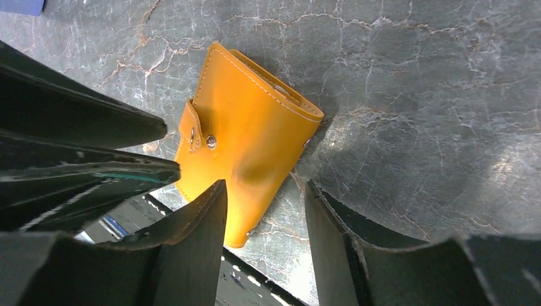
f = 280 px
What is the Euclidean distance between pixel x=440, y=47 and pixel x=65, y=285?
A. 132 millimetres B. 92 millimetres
A
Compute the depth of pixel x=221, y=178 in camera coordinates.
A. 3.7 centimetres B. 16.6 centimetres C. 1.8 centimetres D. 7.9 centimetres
B
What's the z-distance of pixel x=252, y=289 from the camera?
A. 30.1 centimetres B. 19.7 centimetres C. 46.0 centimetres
B
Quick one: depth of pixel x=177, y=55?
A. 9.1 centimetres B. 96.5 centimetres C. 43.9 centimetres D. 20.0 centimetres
D
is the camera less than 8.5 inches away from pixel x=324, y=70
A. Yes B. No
A
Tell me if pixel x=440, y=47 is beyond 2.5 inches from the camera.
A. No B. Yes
B
